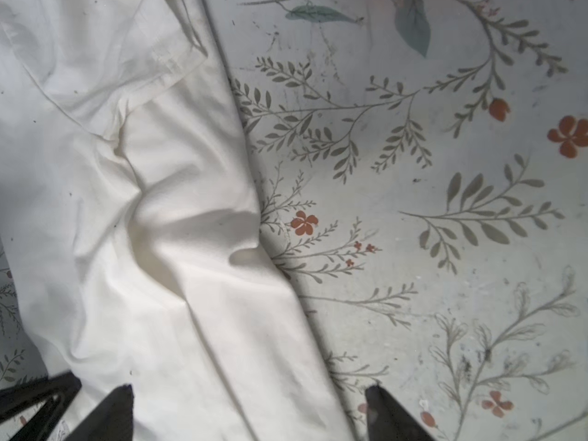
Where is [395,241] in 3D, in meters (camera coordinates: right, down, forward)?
(0.053, 0.011, 0.176)

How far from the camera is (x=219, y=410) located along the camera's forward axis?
0.188m

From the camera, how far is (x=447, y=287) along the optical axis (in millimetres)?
172

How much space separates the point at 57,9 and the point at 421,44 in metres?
0.230

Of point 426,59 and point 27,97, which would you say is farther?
point 27,97

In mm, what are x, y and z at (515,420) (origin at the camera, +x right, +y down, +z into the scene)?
(107, 92, 168)

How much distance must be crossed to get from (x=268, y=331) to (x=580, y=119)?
0.585 ft

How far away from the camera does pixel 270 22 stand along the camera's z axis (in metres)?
0.186

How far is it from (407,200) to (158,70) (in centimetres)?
16.6

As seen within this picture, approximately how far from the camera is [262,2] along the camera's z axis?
18.7cm

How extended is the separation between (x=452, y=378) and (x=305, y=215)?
0.360 ft

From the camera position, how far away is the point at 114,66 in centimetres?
19.3

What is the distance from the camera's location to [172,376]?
19.2 cm

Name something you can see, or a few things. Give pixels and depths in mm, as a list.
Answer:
- white t-shirt [158,244]: 186 mm

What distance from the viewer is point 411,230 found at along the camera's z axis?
0.175m

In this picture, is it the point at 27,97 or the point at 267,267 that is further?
the point at 27,97

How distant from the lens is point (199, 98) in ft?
0.625
